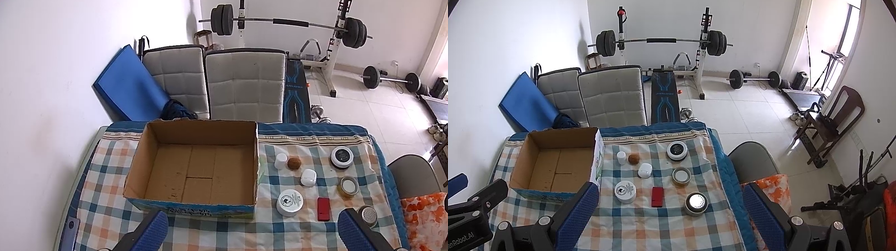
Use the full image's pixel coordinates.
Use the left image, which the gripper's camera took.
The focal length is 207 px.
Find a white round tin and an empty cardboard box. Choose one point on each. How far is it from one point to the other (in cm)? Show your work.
White round tin: pixel (289, 202), depth ≈ 52.3 cm
Empty cardboard box: pixel (197, 170), depth ≈ 61.1 cm
Gap across the image ≈ 27.3 cm
Depth gap = 61.1 - 52.3 = 8.8 cm
Total distance = √(gap across the image² + depth gap²) = √(27.3² + 8.8²) = 28.7 cm
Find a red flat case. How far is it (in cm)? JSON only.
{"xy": [323, 208], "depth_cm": 54.0}
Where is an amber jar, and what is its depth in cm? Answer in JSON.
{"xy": [348, 186], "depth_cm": 56.6}
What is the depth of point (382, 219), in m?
0.500
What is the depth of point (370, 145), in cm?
63.6
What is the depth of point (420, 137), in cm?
172.5
